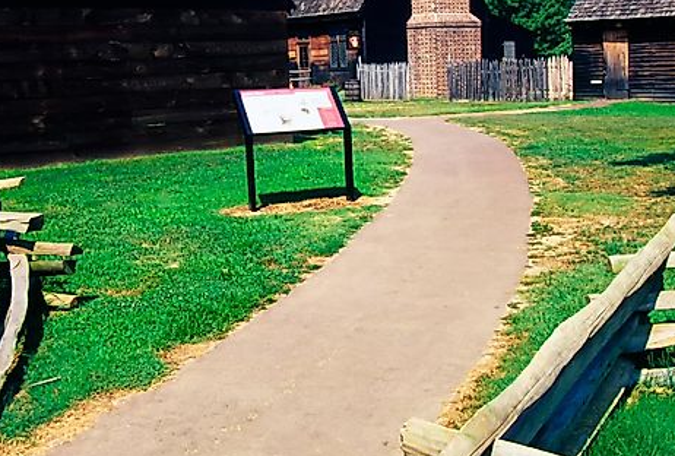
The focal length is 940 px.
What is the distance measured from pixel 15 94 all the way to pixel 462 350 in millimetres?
13878

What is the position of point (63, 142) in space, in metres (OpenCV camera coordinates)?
(-5.30, -1.68, 18.71)

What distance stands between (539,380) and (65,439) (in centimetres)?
298

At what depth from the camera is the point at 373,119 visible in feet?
91.1

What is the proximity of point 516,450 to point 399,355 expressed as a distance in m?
3.24

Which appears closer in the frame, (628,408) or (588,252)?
(628,408)

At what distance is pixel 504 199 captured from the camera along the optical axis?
493 inches

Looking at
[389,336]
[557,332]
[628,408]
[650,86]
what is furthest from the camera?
[650,86]

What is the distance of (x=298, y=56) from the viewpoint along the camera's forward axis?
42858 millimetres

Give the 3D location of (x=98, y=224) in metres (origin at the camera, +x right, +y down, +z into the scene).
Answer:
(-2.87, -0.05, 11.67)

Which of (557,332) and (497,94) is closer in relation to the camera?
(557,332)

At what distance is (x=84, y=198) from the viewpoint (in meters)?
13.9

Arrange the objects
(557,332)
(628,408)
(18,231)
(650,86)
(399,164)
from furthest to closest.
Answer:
(650,86)
(399,164)
(18,231)
(628,408)
(557,332)

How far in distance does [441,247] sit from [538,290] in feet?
6.69

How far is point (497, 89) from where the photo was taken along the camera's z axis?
3598cm

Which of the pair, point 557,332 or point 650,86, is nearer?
point 557,332

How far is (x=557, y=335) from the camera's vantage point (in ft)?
13.1

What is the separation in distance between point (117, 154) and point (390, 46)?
22.6m

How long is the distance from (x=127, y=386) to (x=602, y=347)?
3065mm

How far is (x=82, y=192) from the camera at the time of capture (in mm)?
14502

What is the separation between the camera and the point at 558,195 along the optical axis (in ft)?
41.6

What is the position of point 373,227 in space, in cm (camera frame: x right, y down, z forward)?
(43, -1, 1103)

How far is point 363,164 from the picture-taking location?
16708 mm
